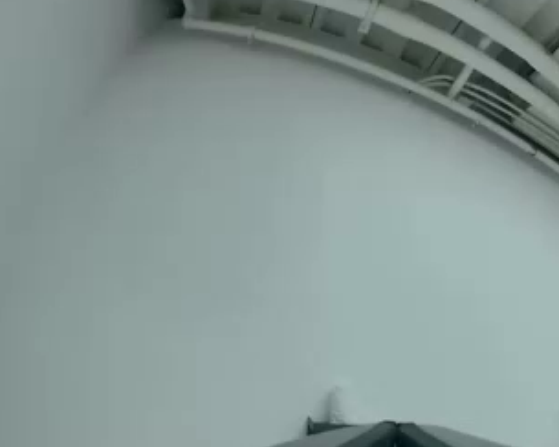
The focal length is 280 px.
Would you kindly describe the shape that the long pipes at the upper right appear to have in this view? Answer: They appear as long, curved arcs.
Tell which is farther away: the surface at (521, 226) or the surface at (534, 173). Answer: the surface at (534, 173)
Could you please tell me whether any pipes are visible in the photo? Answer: Yes, there are pipes visible near the top of the photo.
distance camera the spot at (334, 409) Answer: 0.568 m
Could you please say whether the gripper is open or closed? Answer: The gripper looks closed, as its dark tips appear to meet at the bottom edge, though only a little of it is in view.
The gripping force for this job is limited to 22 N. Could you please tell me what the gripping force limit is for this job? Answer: The gripping force limit is 22 N.
